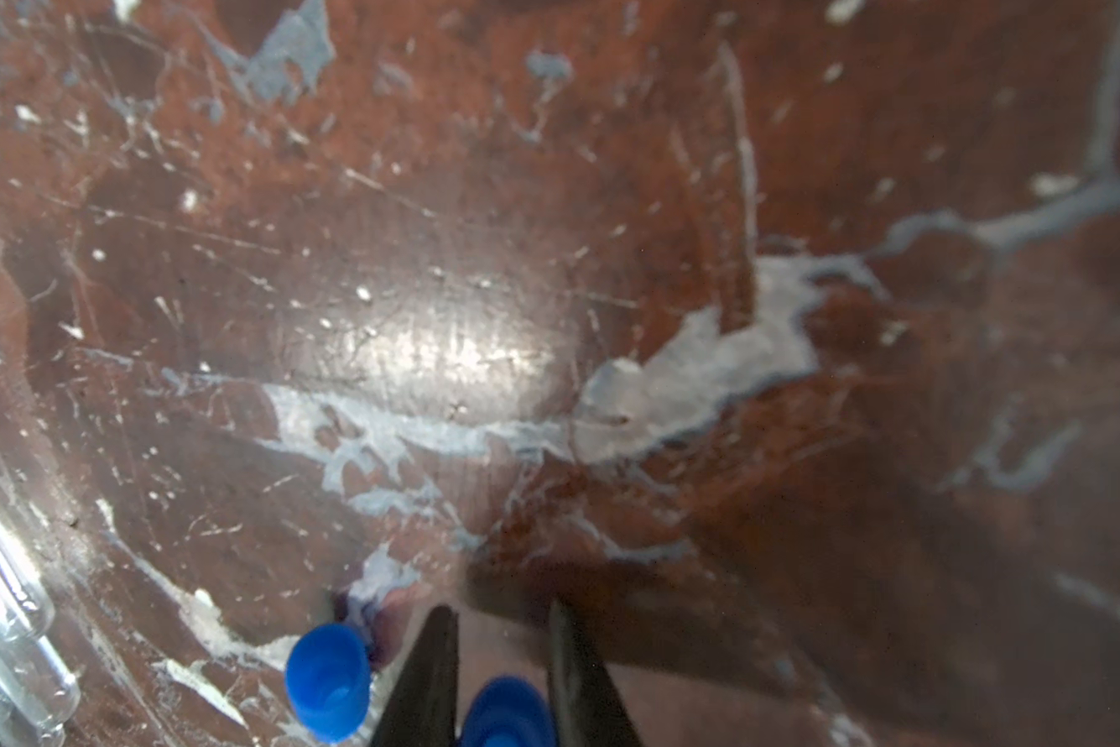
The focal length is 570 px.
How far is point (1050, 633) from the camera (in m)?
0.067
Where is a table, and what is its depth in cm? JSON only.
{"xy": [846, 60], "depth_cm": 5.1}
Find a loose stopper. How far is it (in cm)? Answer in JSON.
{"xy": [325, 680], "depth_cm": 10.8}
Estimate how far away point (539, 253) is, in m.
0.069
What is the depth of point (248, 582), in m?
0.124
